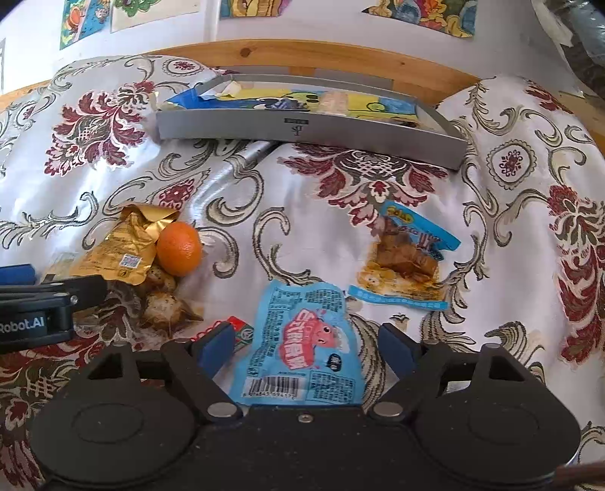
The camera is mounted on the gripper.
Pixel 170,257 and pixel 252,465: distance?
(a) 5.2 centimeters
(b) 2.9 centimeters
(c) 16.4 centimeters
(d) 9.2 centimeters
c
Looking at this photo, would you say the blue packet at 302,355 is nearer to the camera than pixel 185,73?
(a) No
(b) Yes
b
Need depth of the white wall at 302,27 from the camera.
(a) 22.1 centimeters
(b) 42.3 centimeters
b
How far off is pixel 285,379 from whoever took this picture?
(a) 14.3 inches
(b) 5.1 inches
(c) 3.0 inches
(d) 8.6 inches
b
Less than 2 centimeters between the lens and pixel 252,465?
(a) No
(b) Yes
a
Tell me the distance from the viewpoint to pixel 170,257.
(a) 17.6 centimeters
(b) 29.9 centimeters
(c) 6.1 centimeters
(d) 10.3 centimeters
a
